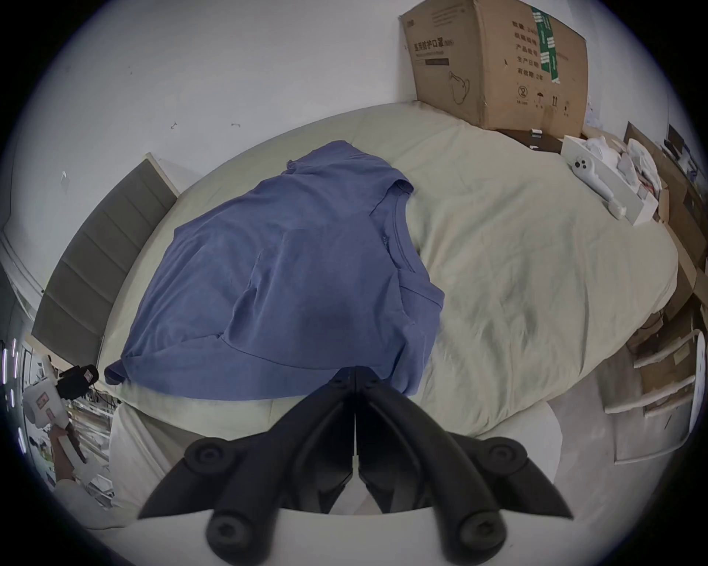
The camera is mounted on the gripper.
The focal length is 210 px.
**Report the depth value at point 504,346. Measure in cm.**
15 centimeters

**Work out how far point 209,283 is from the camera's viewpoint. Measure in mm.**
283 millimeters

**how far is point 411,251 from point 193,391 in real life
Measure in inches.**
12 inches

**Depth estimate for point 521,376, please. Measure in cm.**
13 centimeters

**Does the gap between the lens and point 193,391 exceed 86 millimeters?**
Yes

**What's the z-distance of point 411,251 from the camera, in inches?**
9 inches

